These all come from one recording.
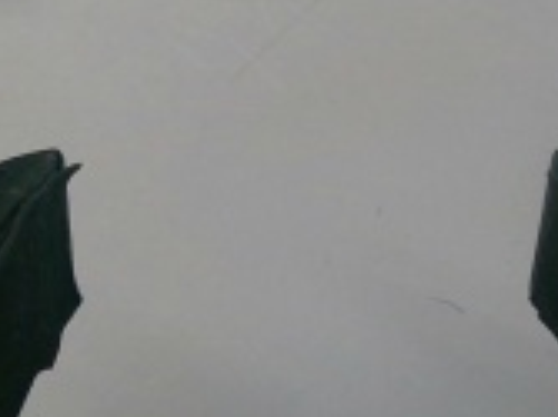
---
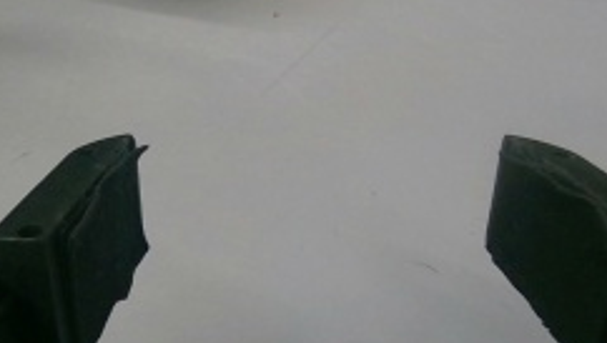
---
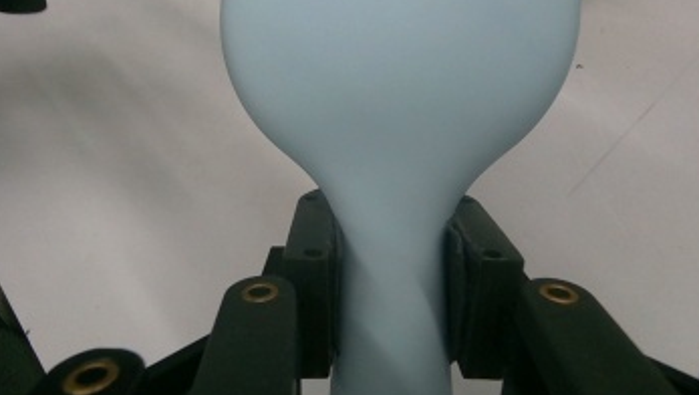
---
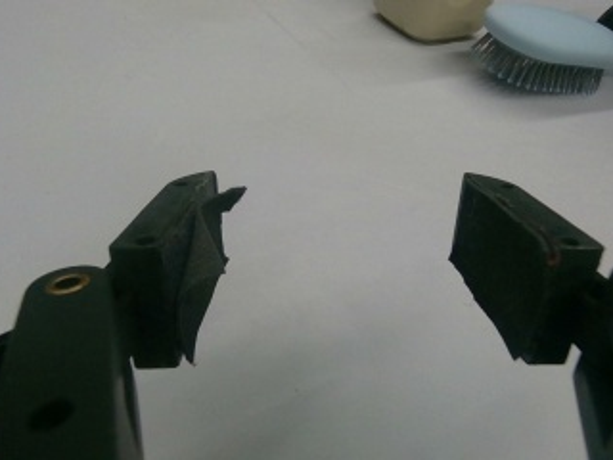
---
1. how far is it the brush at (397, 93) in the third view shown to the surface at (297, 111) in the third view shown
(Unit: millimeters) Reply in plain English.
Roughly 17 mm in a straight line.
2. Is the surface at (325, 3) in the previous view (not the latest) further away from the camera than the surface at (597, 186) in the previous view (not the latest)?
No
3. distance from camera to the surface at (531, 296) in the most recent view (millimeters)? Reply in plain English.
Somewhere near 79 mm.
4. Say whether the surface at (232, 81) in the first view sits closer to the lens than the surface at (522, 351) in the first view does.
No
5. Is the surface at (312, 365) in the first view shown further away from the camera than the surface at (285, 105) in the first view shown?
No
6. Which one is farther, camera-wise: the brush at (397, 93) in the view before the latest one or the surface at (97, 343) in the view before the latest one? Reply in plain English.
The more distant is the surface at (97, 343) in the view before the latest one.
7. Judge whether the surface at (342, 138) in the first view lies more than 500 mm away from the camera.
No
